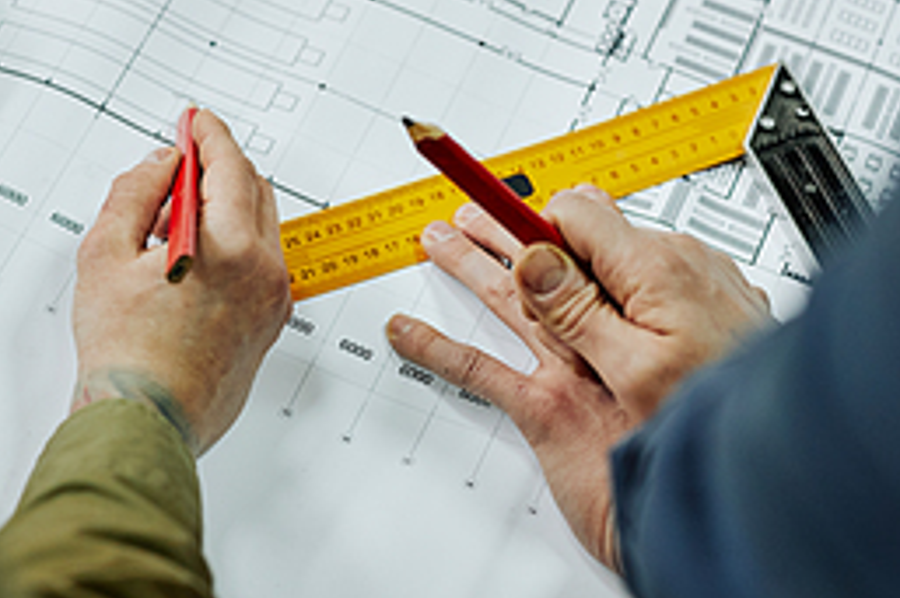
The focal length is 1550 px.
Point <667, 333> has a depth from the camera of 645 millimetres.
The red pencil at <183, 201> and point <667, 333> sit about 213 millimetres from each other.
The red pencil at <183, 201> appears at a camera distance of 675 millimetres.
